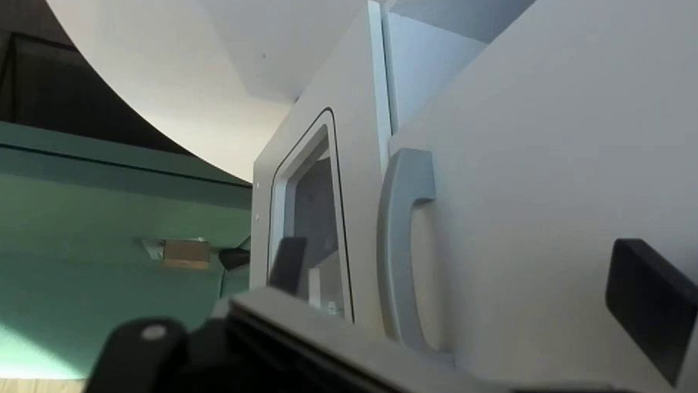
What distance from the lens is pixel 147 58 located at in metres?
0.530

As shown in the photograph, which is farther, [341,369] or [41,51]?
[41,51]

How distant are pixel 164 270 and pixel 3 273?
474mm

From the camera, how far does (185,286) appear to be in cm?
198.7

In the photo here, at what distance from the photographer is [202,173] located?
5.433ft

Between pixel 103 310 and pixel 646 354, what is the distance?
1.943 m

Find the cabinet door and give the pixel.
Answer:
(576, 192)

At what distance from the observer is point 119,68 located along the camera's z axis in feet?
1.774

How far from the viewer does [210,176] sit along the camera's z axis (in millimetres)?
1667

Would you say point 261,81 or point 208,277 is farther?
point 208,277

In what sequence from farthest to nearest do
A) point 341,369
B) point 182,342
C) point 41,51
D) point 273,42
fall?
1. point 41,51
2. point 273,42
3. point 182,342
4. point 341,369

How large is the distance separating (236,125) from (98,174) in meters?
1.010

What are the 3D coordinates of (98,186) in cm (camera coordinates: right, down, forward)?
(-65.5, -2.8, 148.5)

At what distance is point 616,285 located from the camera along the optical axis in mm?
157

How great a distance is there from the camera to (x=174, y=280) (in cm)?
197.5

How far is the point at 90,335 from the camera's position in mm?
1814

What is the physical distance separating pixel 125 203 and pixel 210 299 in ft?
1.883

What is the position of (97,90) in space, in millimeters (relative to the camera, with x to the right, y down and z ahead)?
(-780, -330, 1754)
